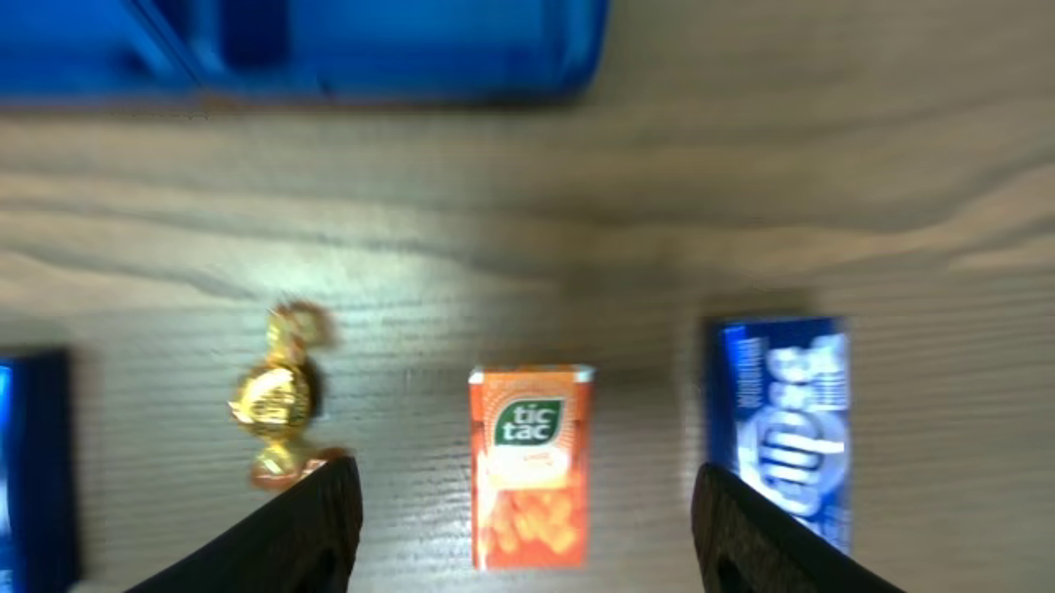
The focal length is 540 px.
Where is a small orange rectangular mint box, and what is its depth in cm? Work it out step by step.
Pixel: (528, 465)
Edges: (473, 466), (587, 466)
Size in the image = 587 − 473 = 114 px
Physical size ≈ 3.6 cm
Depth = focal length × physical size ÷ size in the image = 540 × 3.6 ÷ 114 = 17.1 cm
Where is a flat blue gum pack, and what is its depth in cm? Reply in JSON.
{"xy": [783, 424], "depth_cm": 16.7}
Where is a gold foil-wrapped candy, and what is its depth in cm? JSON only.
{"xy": [274, 396], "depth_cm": 17.1}
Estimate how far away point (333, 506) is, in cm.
9.1
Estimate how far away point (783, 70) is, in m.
0.193
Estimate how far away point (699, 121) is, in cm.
19.1
